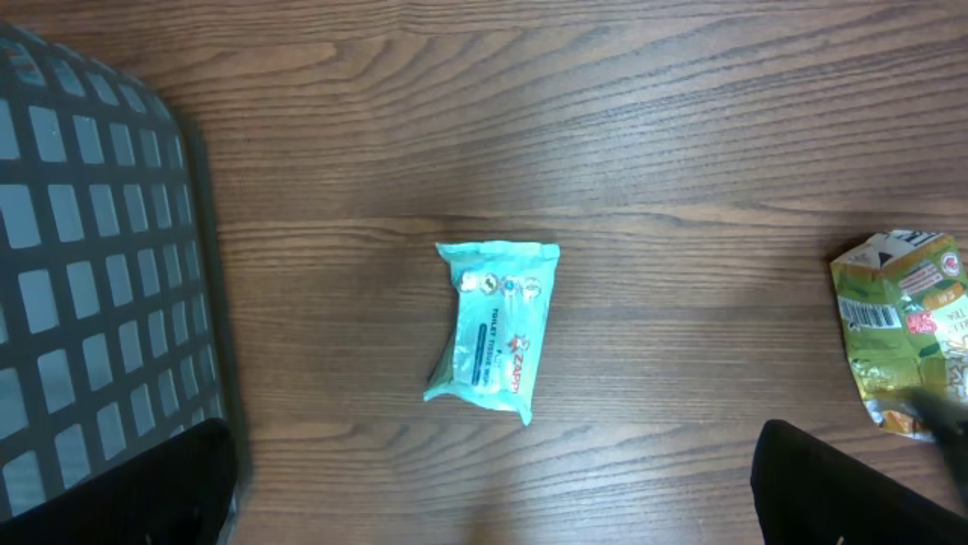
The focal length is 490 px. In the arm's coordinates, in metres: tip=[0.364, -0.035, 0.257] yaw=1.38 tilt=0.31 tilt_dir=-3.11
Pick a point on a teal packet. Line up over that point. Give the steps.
Teal packet: at (502, 271)
Where the gripper would land: (512, 265)
Gap right in the image ≈ -0.006 m
Gap up in the image ≈ -0.004 m
Image right, in the arm's axes = (cos(yaw), sin(yaw)) = (cos(1.38), sin(1.38)) = (0.190, 0.982)
Image up, in the arm's axes = (-sin(yaw), cos(yaw)) = (-0.982, 0.190)
Move = gap right × image right + gap up × image up = -0.006 × (0.190, 0.982) + (-0.004) × (-0.982, 0.190) = (0.003, -0.007) m
New position = tip + move = (0.364, -0.035) + (0.003, -0.007) = (0.367, -0.042) m
Distance to move = √(0.003² + (-0.007)²) = 0.008 m
Already lined up (within 0.02 m)? 0.008 < 0.02, so yes
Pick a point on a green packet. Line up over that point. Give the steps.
Green packet: at (899, 274)
Where the gripper would land: (512, 265)
Gap right in the image ≈ 0.237 m
Gap up in the image ≈ 0.003 m
Image right, in the arm's axes = (cos(yaw), sin(yaw)) = (cos(1.38), sin(1.38)) = (0.190, 0.982)
Image up, in the arm's axes = (-sin(yaw), cos(yaw)) = (-0.982, 0.190)
Move = gap right × image right + gap up × image up = 0.237 × (0.190, 0.982) + 0.003 × (-0.982, 0.190) = (0.042, 0.233) m
New position = tip + move = (0.364, -0.035) + (0.042, 0.233) = (0.406, 0.198) m
Distance to move = √(0.042² + 0.233²) = 0.237 m
Already lined up (within 0.02 m)? 0.237 ≥ 0.02, so no
